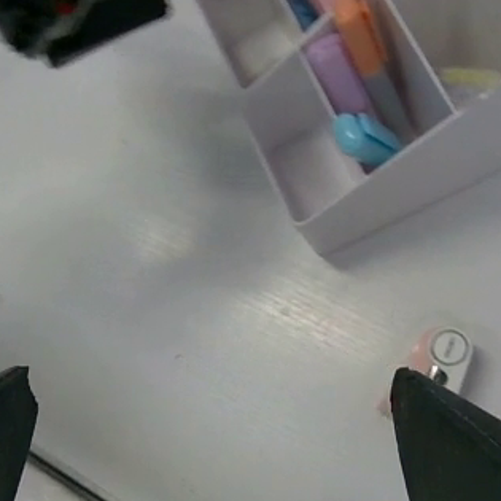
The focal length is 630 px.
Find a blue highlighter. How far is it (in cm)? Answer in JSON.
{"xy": [365, 140], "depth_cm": 31.2}
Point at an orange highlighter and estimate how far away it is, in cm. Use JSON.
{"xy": [353, 18], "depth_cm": 32.0}
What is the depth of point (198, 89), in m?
0.48
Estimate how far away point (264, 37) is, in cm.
46.2
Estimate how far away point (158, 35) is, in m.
0.50
